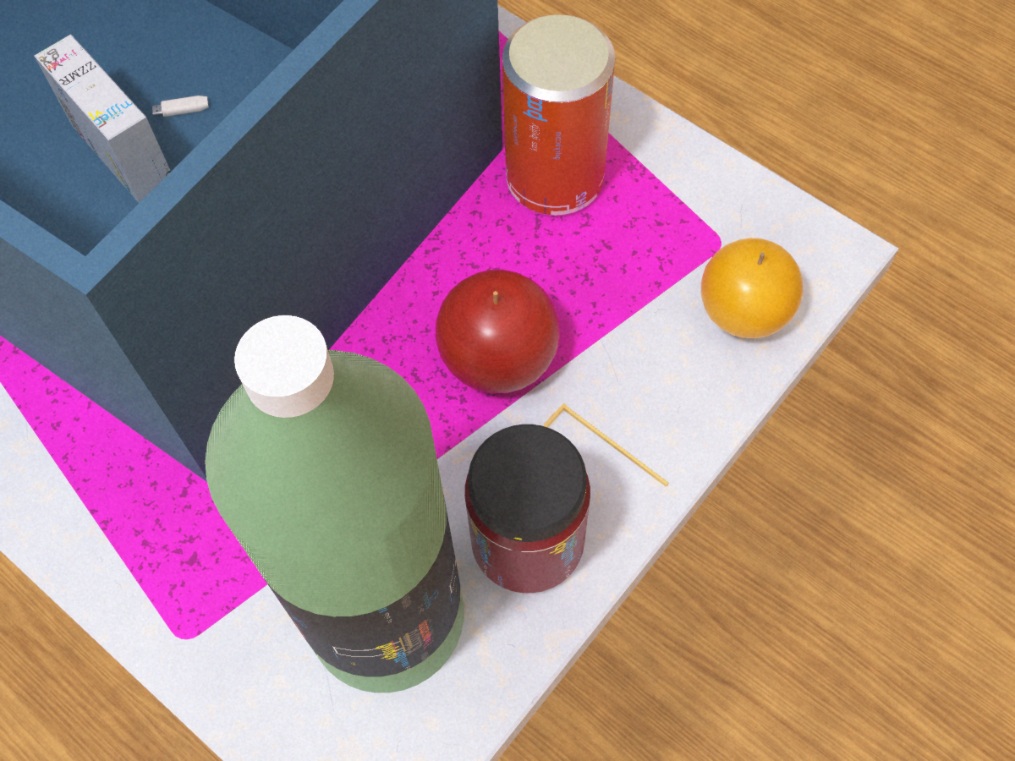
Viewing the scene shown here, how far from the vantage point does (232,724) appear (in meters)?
0.64

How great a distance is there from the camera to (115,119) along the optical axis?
0.73 metres

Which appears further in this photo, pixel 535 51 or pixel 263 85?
pixel 535 51

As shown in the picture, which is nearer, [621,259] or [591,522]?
[591,522]

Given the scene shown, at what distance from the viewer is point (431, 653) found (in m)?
0.61

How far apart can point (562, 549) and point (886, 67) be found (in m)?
1.56

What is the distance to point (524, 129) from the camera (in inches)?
27.78

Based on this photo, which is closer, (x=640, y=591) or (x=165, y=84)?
(x=165, y=84)

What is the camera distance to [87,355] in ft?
2.00

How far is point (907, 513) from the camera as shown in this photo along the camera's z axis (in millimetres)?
1577

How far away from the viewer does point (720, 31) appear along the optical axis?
196.3 centimetres

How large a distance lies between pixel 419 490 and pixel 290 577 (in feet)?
0.21

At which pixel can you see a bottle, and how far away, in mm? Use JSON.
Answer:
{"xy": [339, 504], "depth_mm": 420}

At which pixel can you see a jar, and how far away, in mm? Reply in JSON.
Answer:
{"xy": [527, 507], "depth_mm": 582}

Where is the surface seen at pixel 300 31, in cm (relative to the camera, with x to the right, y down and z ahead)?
(-14.4, -24.3, 81.8)

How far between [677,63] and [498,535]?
149.6 cm

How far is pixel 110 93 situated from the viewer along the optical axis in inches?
28.95

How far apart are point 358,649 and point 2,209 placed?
0.26 metres

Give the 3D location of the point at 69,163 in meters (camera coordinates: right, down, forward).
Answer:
(-0.299, -0.148, 0.802)
